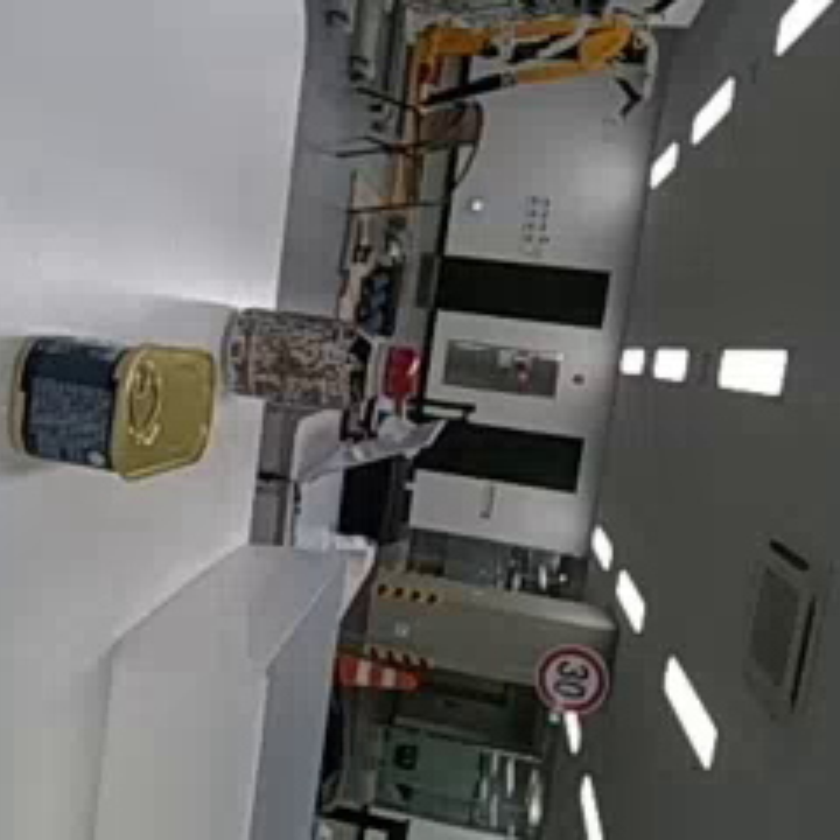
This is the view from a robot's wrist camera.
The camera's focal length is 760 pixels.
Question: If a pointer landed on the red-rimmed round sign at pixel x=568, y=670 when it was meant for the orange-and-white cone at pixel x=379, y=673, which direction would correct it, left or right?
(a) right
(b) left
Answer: b

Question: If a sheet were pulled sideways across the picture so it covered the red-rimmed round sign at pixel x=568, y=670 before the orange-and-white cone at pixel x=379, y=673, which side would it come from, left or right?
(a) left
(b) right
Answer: b

